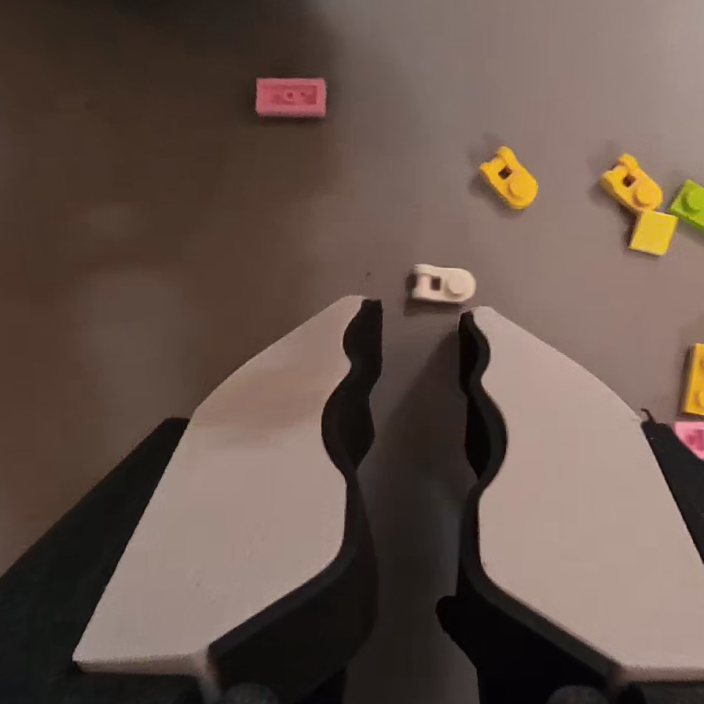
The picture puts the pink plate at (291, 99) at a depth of 15.2 centimetres.
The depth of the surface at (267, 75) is 15.9 centimetres.
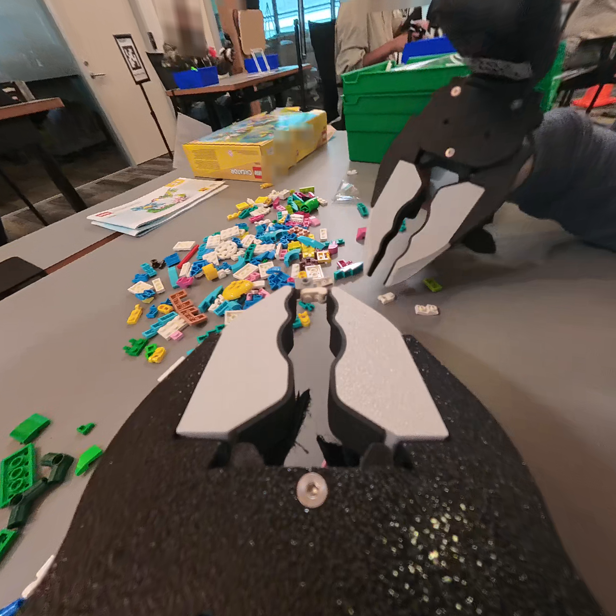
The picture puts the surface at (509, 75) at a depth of 15.9 centimetres.
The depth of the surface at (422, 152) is 20.2 centimetres.
